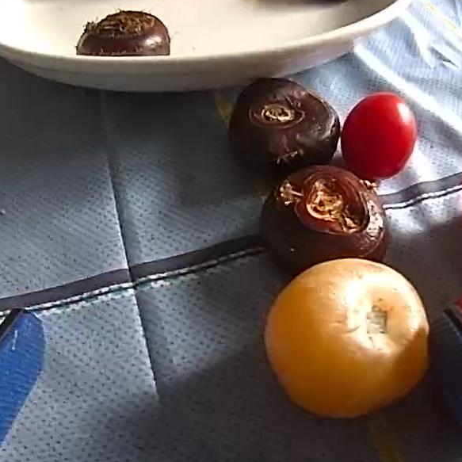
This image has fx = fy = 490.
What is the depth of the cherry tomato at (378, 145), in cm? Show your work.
Physical size ≈ 3.2 cm
Opposite edges: (378, 93), (378, 180)
Size in the image = 180 - 93 = 87 px
Depth = focal length × physical size / size in the image = 490 × 3.2 / 87 = 18.0 cm
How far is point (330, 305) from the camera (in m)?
0.11
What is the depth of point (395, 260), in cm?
15.6
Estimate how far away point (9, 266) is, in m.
0.16
